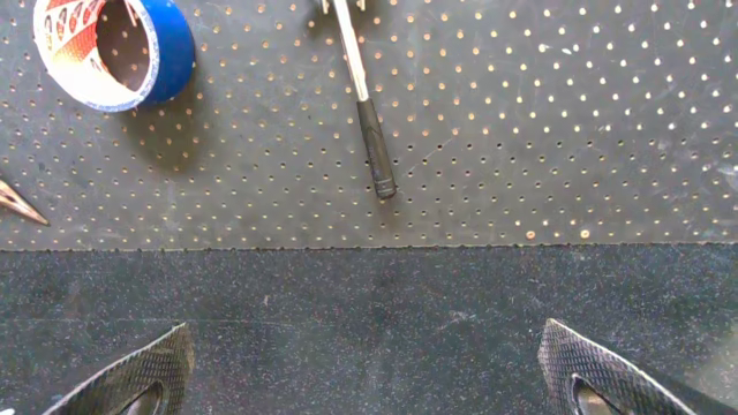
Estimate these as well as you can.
> Quick sanity check: is the hammer near (363, 93) closer than 0.5 meters to the end effector tips?
yes
> In the wrist view, how should the gripper be shifted to sit in line with the tape roll near (110, 46)?
left 0.219 meters, up 0.047 meters
> How much does the wrist need to advance for the fingertips to be even with the tape roll near (110, 46)?
roughly 0.262 meters
